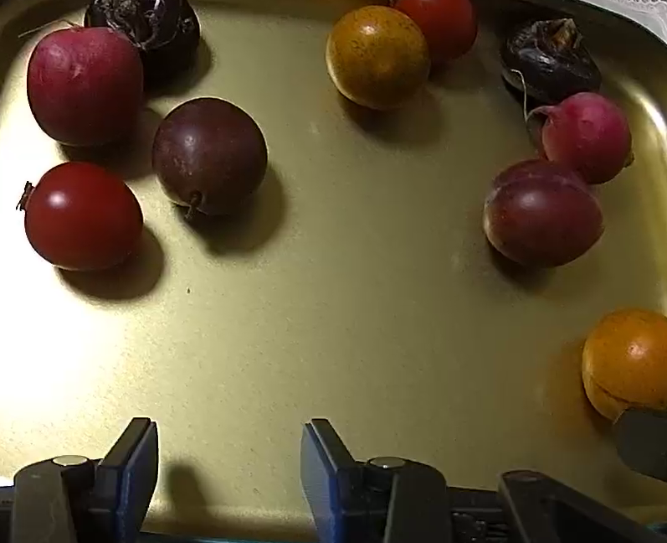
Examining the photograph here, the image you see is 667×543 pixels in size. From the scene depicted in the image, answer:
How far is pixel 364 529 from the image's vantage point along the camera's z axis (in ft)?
0.34

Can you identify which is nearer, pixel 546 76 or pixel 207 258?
pixel 207 258

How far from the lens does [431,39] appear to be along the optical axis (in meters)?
0.23

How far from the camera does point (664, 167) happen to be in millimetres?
260

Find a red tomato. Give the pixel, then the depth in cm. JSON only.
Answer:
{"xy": [83, 214], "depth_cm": 17.4}

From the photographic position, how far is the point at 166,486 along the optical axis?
0.588ft

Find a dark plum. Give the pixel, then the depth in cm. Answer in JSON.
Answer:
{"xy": [210, 155], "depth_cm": 18.6}

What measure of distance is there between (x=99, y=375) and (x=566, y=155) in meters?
0.19

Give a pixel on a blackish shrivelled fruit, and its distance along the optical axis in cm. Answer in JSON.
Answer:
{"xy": [144, 17], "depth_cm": 20.7}

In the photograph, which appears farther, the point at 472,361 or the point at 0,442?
the point at 472,361

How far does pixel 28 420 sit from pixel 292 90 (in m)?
0.15

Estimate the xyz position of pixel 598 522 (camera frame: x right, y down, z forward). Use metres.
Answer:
(0.039, 0.035, 0.079)

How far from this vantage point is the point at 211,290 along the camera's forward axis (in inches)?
7.98

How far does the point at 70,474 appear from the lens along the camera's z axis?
0.09 m

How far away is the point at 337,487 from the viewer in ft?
0.35

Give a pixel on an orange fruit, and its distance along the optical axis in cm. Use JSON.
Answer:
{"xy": [633, 361], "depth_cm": 18.6}

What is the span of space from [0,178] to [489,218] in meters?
0.17

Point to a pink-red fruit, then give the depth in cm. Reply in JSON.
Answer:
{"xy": [83, 85], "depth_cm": 17.9}

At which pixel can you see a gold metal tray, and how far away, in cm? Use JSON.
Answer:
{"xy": [271, 328], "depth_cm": 20.3}

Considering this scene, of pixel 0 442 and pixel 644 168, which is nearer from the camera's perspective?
pixel 0 442

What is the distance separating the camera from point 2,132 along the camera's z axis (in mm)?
205

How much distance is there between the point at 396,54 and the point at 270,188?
0.216 feet

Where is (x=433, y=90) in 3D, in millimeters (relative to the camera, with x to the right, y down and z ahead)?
(43, -74, 248)
